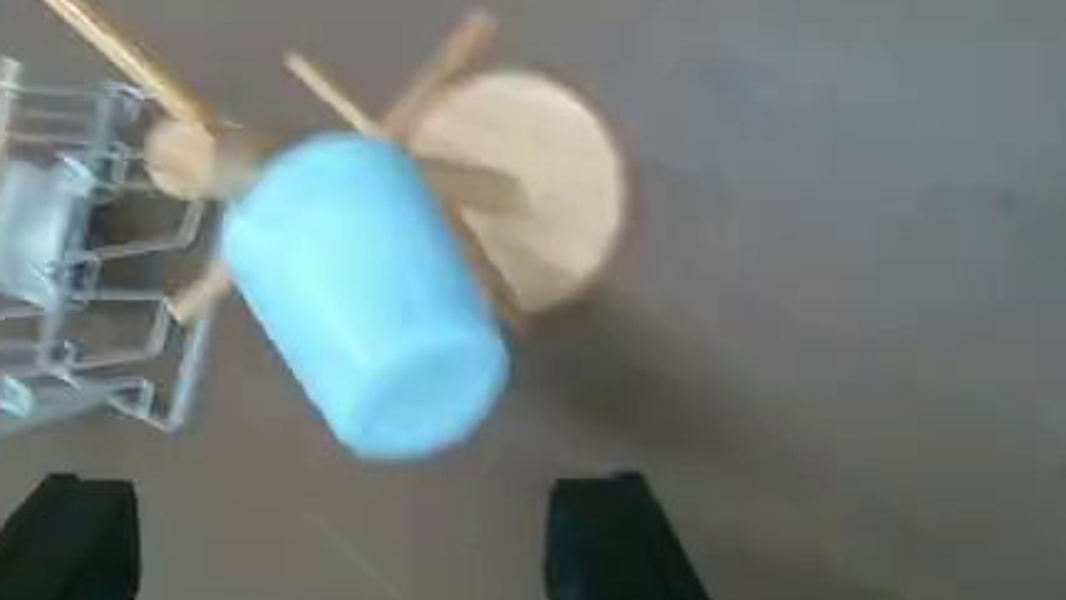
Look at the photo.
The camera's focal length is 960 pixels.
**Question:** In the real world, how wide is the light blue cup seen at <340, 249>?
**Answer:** Around 0.064 m

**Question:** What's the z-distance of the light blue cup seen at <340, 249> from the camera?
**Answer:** Around 0.289 m

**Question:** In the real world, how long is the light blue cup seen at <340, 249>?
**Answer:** Around 0.105 m

